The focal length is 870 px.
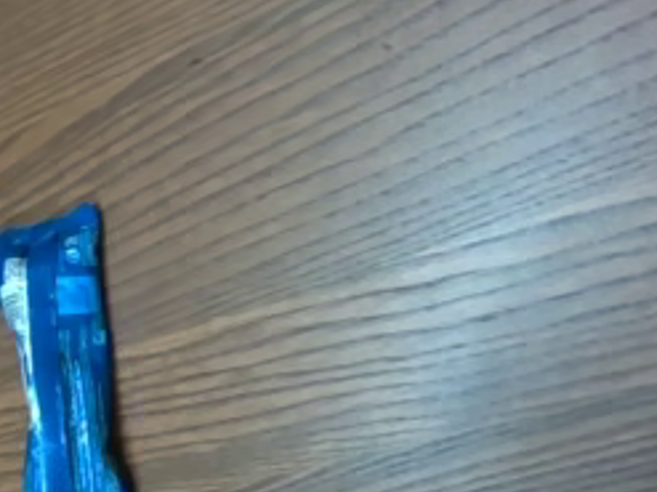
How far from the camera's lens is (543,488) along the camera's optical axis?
341 millimetres

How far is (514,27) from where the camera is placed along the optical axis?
1.152 ft

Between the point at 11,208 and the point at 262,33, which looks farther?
the point at 11,208

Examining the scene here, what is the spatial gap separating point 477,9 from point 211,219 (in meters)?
0.138

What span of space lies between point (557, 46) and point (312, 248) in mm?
121

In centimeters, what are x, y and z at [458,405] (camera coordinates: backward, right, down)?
(-35.1, 5.0, 6.3)

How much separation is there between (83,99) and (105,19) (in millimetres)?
39

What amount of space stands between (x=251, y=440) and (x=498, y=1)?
0.205 m

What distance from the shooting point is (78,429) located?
38.1cm

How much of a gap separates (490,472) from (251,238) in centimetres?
13.6

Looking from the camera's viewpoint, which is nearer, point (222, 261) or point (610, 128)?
point (610, 128)

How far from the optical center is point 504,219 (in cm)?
34.9

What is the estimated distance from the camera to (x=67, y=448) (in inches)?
15.03

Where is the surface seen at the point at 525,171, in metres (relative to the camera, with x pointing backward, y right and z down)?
(-0.348, 0.073, -0.028)

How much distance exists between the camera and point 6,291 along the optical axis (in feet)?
1.279

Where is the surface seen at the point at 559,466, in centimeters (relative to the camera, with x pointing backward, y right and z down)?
(-34.0, 8.5, 8.4)

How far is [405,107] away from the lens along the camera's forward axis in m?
0.361

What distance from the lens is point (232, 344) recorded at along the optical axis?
37.8cm

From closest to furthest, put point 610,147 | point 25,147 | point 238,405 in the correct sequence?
point 610,147
point 238,405
point 25,147

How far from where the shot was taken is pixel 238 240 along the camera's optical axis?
1.244ft

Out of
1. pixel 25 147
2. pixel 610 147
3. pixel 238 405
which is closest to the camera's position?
pixel 610 147

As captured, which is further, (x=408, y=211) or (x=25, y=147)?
(x=25, y=147)

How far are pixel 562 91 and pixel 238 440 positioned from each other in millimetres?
192
